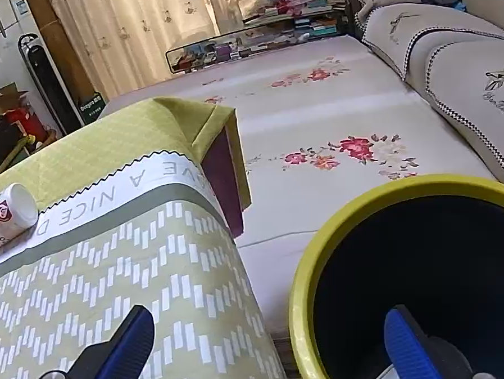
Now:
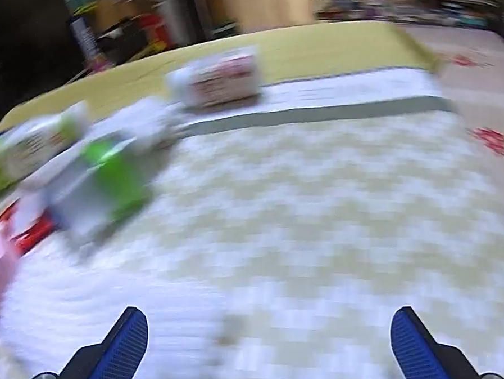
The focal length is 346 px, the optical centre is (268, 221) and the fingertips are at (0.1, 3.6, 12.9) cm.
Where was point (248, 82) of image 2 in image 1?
[16, 221]
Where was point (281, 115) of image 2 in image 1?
[41, 248]
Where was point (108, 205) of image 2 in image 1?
out of view
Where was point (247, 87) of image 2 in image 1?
[19, 225]
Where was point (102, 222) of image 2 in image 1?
out of view
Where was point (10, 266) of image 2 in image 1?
out of view
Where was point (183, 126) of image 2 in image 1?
out of view
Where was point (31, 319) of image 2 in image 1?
out of view
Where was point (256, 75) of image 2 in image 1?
[21, 213]
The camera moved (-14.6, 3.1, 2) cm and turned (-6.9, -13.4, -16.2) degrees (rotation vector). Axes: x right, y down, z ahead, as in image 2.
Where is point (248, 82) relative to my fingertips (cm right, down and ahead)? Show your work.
In image 1: (16, 221)
Lens distortion: too large to triangulate
Depth by eye ≈ 29.5 cm
Right of the camera ≈ -1.8 cm
Down from the camera ≈ -12.5 cm
Offset = (right, down, depth) − fingertips = (-1.8, -12.5, 29.5) − (0.1, 3.6, 12.9) = (-1.9, -16.1, 16.6) cm
Between the fingers? no
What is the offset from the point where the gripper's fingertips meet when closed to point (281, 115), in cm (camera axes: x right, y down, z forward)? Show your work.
In image 1: (41, 248)
Lens distortion: too large to triangulate
Depth by eye ≈ 28.6 cm
Right of the camera ≈ 1.1 cm
Down from the camera ≈ -9.1 cm
Offset = (right, down, depth) − fingertips = (1.1, -9.1, 28.6) − (0.1, 3.6, 12.9) = (1.0, -12.7, 15.7) cm
Between the fingers? no
